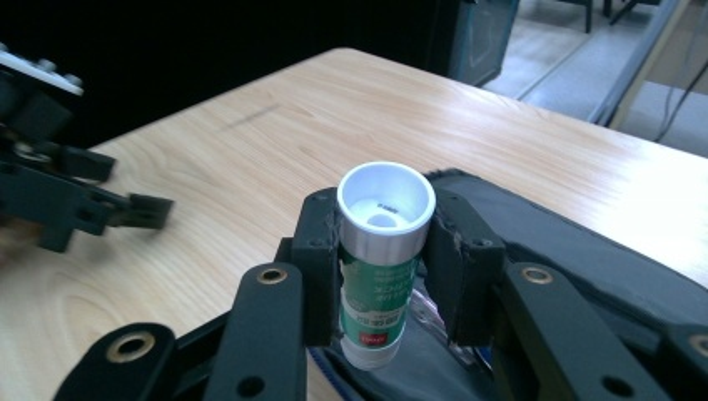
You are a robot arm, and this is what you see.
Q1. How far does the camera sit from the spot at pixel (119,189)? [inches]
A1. 12.7 inches

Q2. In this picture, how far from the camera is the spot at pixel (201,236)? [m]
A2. 0.282 metres

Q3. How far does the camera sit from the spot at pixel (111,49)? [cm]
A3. 72.0 centimetres

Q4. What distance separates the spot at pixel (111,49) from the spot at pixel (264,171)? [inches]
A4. 24.3 inches

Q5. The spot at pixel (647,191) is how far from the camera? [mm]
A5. 317 millimetres

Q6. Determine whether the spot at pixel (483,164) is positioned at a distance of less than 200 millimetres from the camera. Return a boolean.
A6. False

